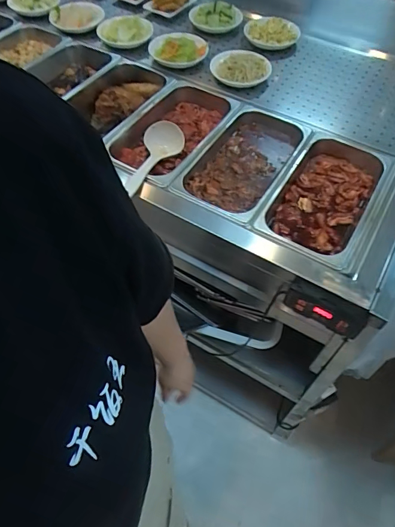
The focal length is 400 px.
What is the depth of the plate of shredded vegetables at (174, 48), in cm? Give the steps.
Opposite edges: (148, 51), (208, 51)
True size ~ 14.9 cm
Size in pixels = 208 - 148 = 60 px
Depth = focal length * true size / size in pixels = 400 * 14.9 / 60 = 99.3 cm
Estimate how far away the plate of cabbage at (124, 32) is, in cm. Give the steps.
Opposite edges: (96, 32), (153, 32)
True size ~ 14.7 cm
Size in pixels = 153 - 96 = 57 px
Depth = focal length * true size / size in pixels = 400 * 14.7 / 57 = 103.2 cm
